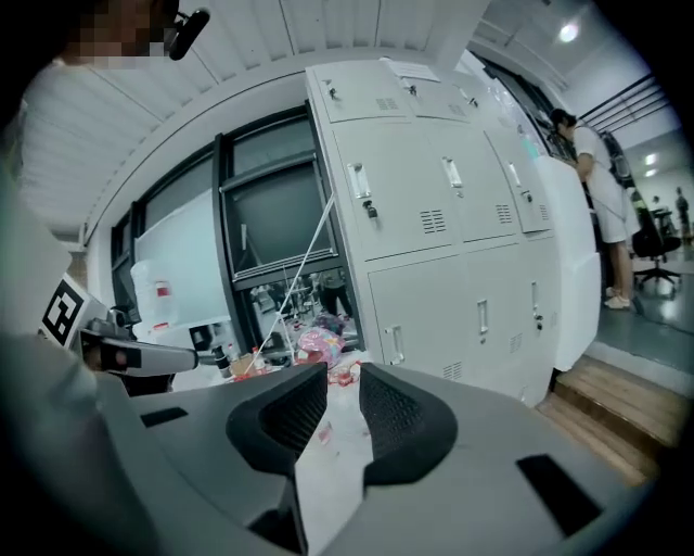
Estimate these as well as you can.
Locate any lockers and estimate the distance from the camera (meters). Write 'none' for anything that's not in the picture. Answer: (434, 217), 0.400 metres
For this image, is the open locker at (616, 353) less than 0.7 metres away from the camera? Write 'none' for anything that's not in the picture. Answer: none
